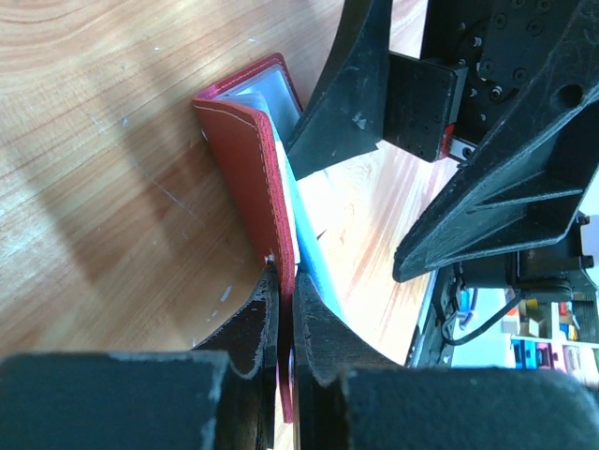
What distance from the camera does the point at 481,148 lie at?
0.465 feet

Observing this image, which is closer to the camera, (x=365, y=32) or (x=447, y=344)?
(x=365, y=32)

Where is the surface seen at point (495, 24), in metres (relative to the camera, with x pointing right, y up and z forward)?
(0.079, 0.081, 0.165)

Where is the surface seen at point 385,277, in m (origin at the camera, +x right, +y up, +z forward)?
(0.071, -0.044, 0.340)

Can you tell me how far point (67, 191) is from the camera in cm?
12.5

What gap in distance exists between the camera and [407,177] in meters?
0.404

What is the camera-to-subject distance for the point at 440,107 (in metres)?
0.202

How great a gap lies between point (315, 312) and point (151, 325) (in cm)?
7.7

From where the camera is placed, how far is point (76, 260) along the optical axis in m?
0.126

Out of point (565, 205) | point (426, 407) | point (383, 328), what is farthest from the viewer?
point (383, 328)

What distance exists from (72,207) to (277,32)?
0.155 meters

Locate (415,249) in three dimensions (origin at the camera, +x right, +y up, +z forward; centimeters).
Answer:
(4.0, -0.9, 14.2)

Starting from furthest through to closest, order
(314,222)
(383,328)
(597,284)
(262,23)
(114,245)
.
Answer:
1. (597,284)
2. (383,328)
3. (314,222)
4. (262,23)
5. (114,245)

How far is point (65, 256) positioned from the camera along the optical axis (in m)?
0.123

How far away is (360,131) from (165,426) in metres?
0.210

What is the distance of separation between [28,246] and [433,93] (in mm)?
183

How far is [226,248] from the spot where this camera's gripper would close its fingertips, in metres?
0.045

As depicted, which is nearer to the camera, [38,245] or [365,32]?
[38,245]

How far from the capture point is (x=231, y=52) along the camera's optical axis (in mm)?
194

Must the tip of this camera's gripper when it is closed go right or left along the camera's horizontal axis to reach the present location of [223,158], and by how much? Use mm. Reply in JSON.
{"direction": "left", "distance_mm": 27}

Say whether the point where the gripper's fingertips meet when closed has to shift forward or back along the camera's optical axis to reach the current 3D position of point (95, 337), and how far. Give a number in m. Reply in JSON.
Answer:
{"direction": "back", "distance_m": 0.020}

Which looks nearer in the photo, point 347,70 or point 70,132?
point 70,132

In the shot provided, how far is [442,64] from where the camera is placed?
0.198 meters

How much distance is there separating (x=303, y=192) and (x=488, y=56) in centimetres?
11.5

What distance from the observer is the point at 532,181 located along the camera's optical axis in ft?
0.519

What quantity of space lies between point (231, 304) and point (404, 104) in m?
0.138

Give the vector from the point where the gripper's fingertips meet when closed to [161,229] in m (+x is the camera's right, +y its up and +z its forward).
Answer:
(-0.048, 0.017, 0.005)
